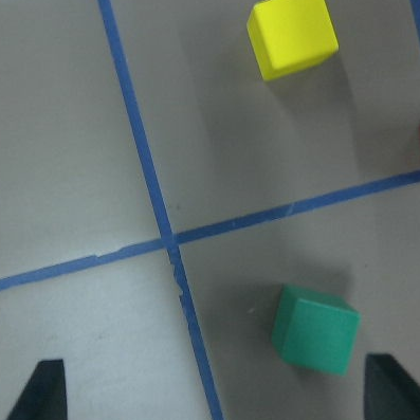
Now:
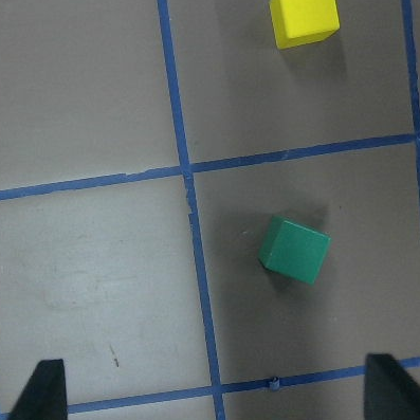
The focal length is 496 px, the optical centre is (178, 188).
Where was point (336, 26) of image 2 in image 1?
[334, 47]
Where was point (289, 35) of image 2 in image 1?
[275, 64]
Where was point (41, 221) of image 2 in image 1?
[1, 324]
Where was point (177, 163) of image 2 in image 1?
[157, 235]
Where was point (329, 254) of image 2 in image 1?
[360, 324]
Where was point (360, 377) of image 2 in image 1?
out of view
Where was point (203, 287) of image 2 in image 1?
[208, 382]
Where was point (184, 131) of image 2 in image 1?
[161, 195]
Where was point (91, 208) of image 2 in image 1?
[59, 302]
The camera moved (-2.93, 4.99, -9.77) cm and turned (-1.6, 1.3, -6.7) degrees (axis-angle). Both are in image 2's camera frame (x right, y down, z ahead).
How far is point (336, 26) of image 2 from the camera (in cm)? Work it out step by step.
Match in image 1: (334, 47)
Lens distortion: small
With the camera's turn undone = (334, 47) rotated by (1.6, -1.3, 6.7) degrees = (339, 52)
Disparity in y = 52 - 26 = 26 px
Pixels from centre = 52 - 188 = -136 px
Depth = (focal length * move down - pixels from centre * move ahead) / disparity = (496 * 4.99 - (-136) * (-9.77)) / 26 = (2475.04 - 1328.72) / 26 = 1146.32 / 26 = 44.1 cm
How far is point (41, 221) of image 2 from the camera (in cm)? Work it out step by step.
Match in image 1: (1, 324)
Lens distortion: small
With the camera's turn undone = (1, 324) rotated by (1.6, -1.3, 6.7) degrees = (-24, 288)
Disparity in y = 288 - 221 = 67 px
Pixels from centre = 288 - 188 = 100 px
Depth = (focal length * move down - pixels from centre * move ahead) / disparity = (496 * 4.99 - 100 * (-9.77)) / 67 = (2475.04 - (-977)) / 67 = 3452.04 / 67 = 51.5 cm
